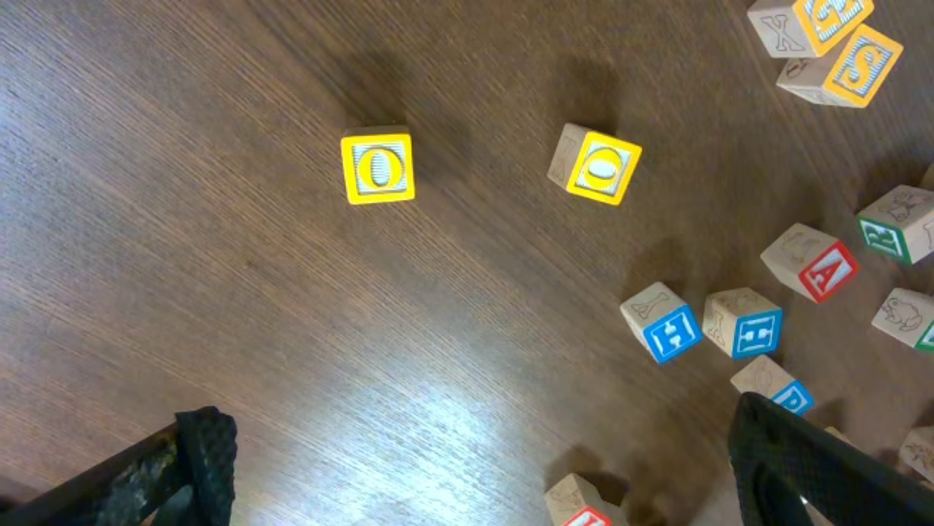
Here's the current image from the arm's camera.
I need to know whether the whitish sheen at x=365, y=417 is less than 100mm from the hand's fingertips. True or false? False
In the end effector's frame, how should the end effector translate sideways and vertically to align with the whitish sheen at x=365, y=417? Left: 65mm / down: 148mm
